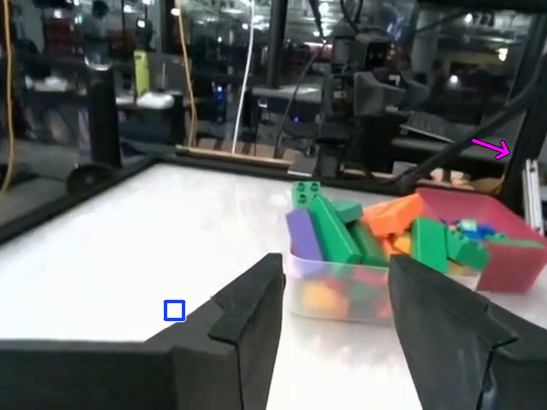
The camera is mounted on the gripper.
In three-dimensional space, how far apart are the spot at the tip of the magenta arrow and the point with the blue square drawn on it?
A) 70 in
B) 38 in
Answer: B)
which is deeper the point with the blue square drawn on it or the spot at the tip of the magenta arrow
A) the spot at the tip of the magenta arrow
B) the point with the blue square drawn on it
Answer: A)
